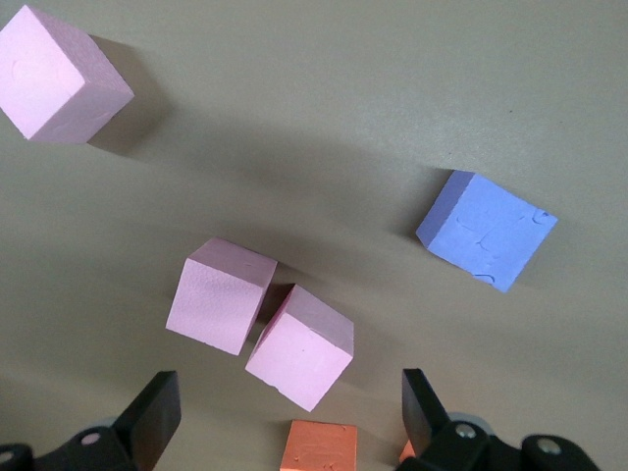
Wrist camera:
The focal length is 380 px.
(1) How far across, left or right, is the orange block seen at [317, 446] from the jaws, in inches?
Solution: Right by 0.5 in.
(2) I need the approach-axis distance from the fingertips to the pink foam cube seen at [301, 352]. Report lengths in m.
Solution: 0.113 m.
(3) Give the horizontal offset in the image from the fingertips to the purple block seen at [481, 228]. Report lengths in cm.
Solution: Right by 12.0 cm.
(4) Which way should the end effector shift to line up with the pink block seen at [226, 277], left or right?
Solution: Left.
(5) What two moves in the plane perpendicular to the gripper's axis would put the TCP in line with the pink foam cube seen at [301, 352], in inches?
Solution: Right by 0.1 in, down by 1.5 in.
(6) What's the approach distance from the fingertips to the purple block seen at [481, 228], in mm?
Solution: 89 mm.
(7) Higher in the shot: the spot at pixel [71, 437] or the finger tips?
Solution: The finger tips.
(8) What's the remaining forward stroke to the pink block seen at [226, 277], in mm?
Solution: 109 mm.
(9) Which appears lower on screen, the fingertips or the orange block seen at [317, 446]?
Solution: The orange block seen at [317, 446].
